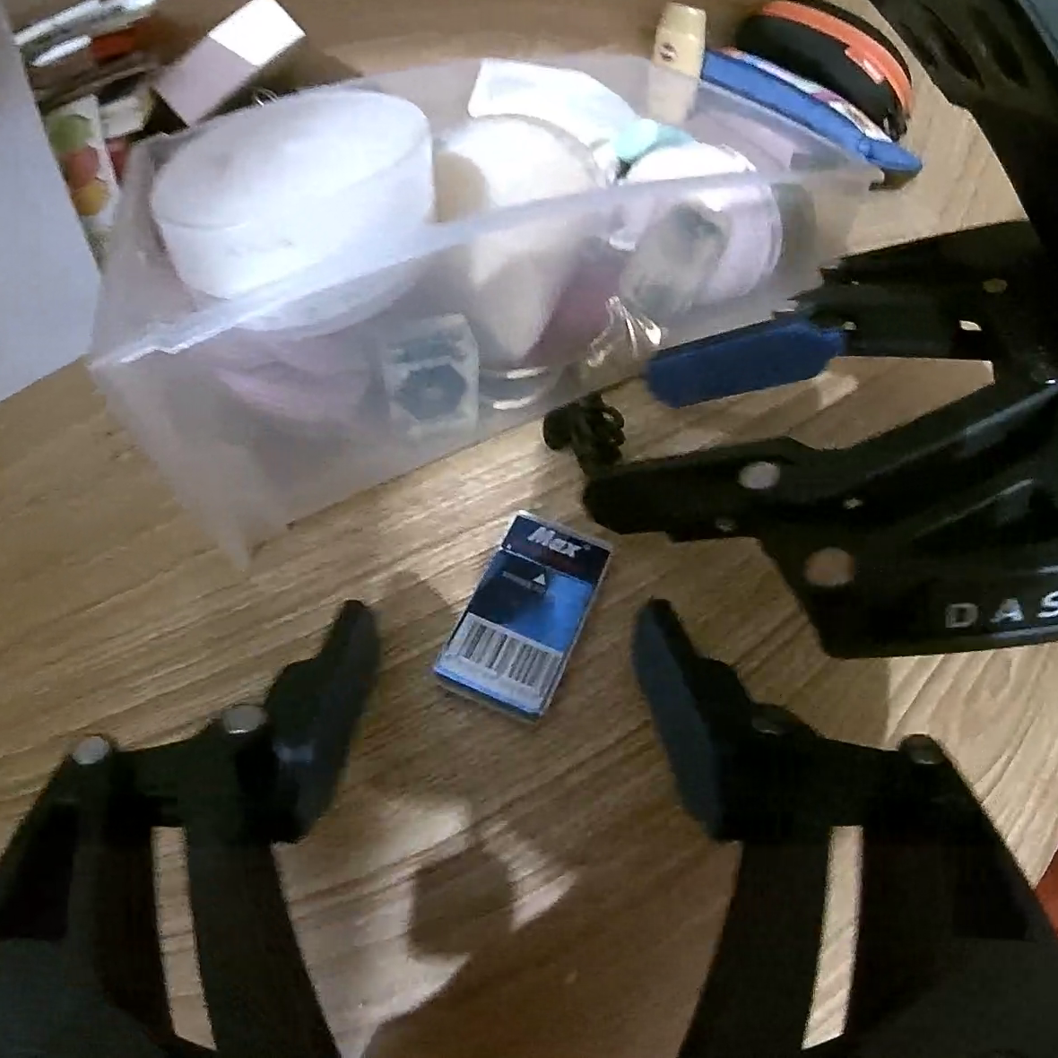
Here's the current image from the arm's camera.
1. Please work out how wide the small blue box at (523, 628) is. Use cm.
Close to 2.7 cm.
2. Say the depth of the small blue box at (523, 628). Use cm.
Somewhere near 12.3 cm.
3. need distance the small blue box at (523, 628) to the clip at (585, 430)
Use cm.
~6.0 cm
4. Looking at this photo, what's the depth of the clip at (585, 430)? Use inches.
Looks like 6.1 in.
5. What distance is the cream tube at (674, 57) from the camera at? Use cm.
Around 31.3 cm.
